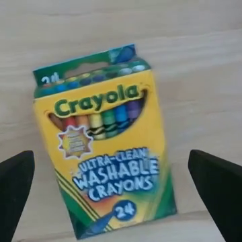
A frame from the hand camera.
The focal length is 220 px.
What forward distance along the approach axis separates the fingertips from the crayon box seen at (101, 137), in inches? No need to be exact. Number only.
1
